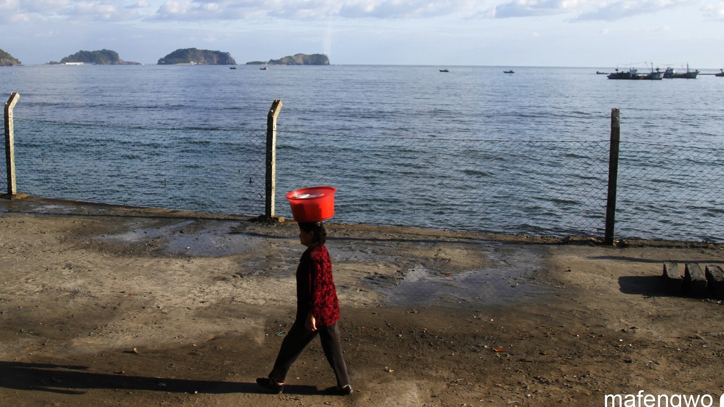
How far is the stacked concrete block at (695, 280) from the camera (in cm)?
653.9
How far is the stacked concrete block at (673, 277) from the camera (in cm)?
666.8
